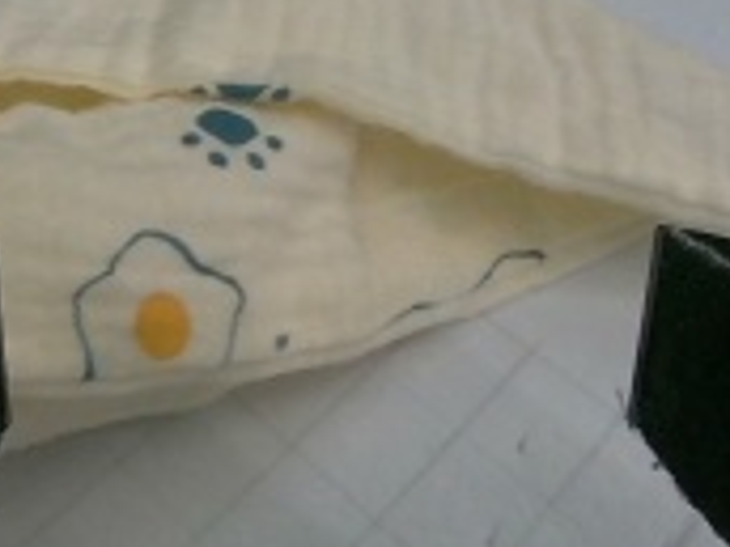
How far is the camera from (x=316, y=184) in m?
0.16

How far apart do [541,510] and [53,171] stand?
0.329 feet

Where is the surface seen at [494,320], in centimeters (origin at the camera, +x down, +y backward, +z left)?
(0.9, -18.8, -2.5)

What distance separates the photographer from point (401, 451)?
0.17 metres

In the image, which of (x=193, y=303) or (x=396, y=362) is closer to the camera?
(x=193, y=303)

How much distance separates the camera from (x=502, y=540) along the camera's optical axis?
0.16m

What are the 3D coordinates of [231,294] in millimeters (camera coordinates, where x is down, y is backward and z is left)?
(3, -138, 20)

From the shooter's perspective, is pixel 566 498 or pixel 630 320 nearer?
pixel 566 498

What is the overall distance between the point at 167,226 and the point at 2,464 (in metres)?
0.06

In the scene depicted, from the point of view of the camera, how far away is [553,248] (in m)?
0.20

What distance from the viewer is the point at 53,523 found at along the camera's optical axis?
0.15 meters

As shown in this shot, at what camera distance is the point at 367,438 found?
0.17m

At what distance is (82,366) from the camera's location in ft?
0.39

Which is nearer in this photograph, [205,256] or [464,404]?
[205,256]

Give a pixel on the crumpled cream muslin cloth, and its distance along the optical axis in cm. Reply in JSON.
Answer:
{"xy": [23, 243], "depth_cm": 12.2}

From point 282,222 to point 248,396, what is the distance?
37mm

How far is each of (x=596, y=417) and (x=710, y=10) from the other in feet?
0.44

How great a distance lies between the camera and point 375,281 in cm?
17.6
